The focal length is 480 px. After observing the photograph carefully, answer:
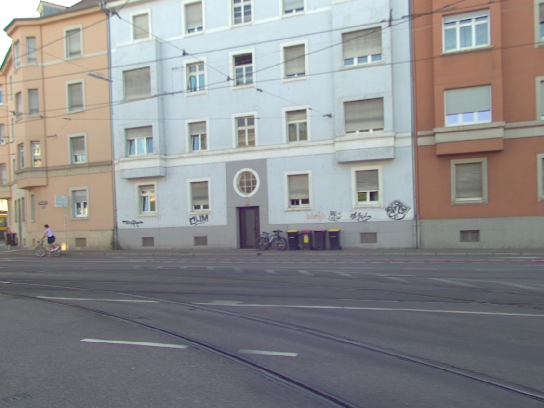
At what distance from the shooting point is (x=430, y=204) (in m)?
23.6

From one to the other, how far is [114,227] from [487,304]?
25569 millimetres

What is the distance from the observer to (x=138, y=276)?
14.6 metres

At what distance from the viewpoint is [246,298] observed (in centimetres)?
939

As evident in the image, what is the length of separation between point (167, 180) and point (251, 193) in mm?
5373

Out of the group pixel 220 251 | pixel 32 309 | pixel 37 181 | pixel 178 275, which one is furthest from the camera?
pixel 37 181

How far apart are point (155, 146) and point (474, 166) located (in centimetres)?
1716

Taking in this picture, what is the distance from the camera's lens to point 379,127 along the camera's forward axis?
24046mm

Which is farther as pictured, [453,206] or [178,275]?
[453,206]

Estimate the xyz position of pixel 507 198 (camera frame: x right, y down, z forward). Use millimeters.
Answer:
(10784, -222, 22455)

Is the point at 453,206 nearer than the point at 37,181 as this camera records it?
Yes

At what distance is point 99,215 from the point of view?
30229 millimetres

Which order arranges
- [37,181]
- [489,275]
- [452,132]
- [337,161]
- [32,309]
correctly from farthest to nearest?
[37,181] → [337,161] → [452,132] → [489,275] → [32,309]

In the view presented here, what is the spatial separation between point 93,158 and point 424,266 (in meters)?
22.3

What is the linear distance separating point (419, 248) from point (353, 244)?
3220 mm

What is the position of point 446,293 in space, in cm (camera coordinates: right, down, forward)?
(341, 171, 944)

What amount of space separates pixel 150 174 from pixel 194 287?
1802cm

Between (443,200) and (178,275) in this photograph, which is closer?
(178,275)

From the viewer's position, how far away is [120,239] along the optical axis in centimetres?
2956

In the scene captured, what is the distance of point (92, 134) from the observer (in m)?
30.5

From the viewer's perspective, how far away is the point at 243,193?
2717cm

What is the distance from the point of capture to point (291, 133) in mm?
26462

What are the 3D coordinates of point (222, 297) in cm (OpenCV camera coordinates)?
(-101, 185, 963)
